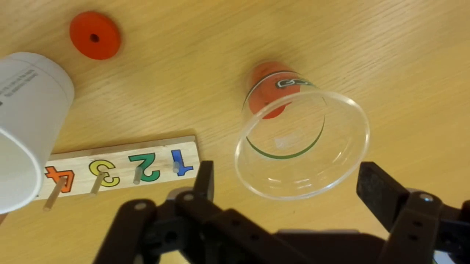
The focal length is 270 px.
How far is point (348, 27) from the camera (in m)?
0.249
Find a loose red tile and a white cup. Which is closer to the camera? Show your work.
Loose red tile: at (96, 33), depth ~ 21.5 cm
White cup: at (40, 109), depth ~ 18.6 cm
Comparison: 18.6 < 21.5
Answer: white cup
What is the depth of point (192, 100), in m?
0.273
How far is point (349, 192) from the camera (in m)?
0.395
